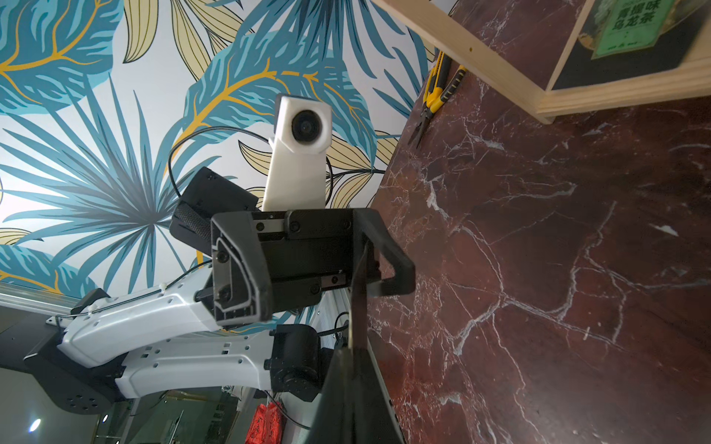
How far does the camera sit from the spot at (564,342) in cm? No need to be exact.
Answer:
19
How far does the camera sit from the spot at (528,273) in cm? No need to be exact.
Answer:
23
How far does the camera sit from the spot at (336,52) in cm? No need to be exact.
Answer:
57
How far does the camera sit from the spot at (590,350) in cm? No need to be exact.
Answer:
17
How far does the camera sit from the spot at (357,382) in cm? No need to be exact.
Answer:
8
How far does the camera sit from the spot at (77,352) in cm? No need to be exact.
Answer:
29
